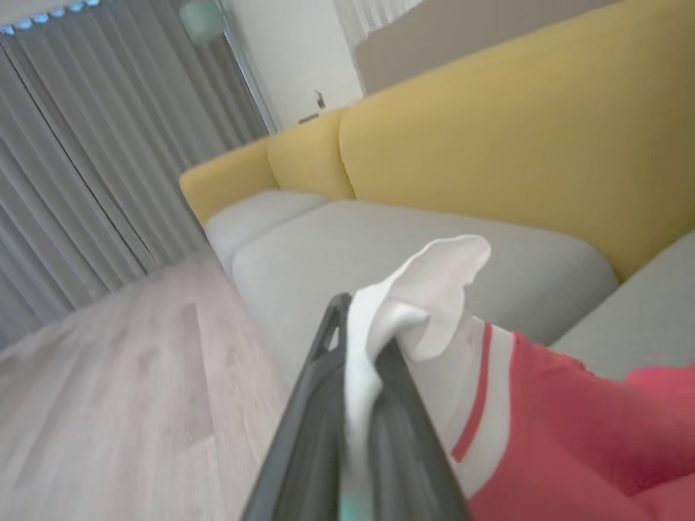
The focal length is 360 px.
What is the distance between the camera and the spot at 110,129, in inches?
110.3in
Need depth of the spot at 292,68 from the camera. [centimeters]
219.9cm
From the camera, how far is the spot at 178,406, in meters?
1.196m
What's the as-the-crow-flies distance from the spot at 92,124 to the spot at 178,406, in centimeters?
259.5cm
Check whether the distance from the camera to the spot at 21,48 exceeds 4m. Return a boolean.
false
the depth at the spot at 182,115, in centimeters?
299.5cm
